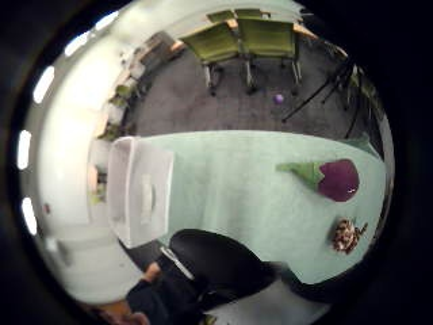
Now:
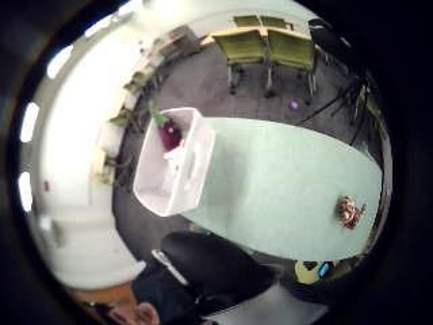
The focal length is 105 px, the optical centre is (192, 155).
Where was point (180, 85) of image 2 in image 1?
[162, 94]
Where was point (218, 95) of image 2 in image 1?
[198, 99]
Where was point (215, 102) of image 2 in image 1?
[197, 106]
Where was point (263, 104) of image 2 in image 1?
[246, 102]
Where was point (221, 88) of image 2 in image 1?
[201, 91]
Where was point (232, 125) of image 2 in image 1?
[191, 142]
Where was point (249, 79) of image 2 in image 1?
[229, 76]
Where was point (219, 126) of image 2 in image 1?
[177, 146]
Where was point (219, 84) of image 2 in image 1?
[199, 87]
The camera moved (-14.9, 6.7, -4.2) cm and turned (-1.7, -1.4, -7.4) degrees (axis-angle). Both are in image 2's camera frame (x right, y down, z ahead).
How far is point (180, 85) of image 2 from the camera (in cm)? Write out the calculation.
Match in image 1: (162, 94)
Lens distortion: too large to triangulate
Depth ≈ 189.7 cm
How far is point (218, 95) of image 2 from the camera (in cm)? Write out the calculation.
Match in image 1: (198, 99)
Lens distortion: too large to triangulate
Depth ≈ 139.1 cm
